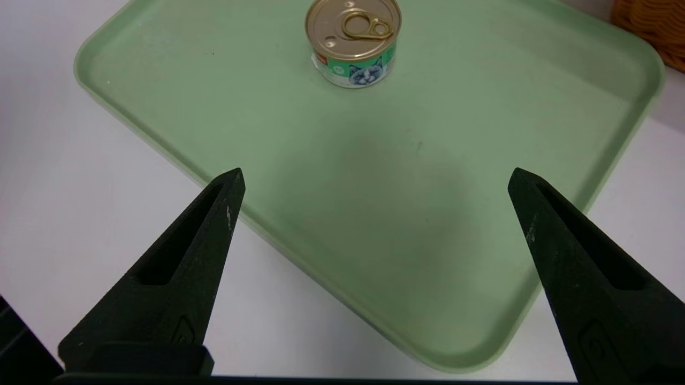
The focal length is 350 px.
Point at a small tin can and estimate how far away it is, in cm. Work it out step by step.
Pixel: (353, 25)
Opposite edges: (311, 44), (395, 44)
Apparent span = 395 − 311 = 84 px
Real span ≈ 5.6 cm
Distance = focal length × real span / apparent span = 350 × 5.6 / 84 = 23.3 cm
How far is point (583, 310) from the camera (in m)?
0.078
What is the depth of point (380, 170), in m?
0.237
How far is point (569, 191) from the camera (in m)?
0.221
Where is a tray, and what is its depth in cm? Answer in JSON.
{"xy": [522, 86], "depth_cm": 24.7}
